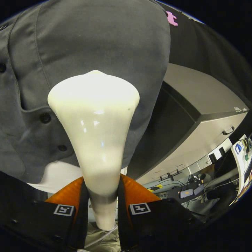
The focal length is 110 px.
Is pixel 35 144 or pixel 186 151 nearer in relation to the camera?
pixel 35 144

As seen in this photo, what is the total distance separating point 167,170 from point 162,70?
0.49m

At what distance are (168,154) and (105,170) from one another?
0.15m

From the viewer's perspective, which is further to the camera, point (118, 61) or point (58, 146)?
point (58, 146)

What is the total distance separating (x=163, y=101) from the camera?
0.19 meters

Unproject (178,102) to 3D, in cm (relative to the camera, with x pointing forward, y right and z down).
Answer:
(15.9, 8.2, -4.2)

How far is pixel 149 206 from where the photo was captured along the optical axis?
6.3 centimetres

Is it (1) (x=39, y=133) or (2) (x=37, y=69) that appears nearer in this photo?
(2) (x=37, y=69)

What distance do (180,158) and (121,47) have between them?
1.103 feet

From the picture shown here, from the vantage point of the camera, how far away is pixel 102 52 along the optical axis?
0.336 feet

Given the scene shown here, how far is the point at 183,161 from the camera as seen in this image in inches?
16.20

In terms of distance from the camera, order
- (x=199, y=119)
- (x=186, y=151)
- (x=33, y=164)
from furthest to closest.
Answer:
1. (x=186, y=151)
2. (x=33, y=164)
3. (x=199, y=119)

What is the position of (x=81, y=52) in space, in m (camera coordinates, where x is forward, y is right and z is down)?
(0.095, -0.043, -0.094)

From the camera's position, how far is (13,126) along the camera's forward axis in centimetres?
11.0

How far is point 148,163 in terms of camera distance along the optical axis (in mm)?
287

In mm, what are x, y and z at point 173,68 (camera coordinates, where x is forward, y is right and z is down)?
(282, 153, -196)

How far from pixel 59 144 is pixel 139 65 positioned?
7.45 inches

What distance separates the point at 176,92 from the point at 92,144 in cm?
14.7

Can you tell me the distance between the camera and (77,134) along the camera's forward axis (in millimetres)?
105

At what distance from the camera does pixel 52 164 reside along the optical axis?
8.18 inches

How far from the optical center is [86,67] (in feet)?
0.35

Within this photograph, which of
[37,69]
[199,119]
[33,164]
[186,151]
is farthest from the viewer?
[186,151]

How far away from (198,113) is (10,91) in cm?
24.2
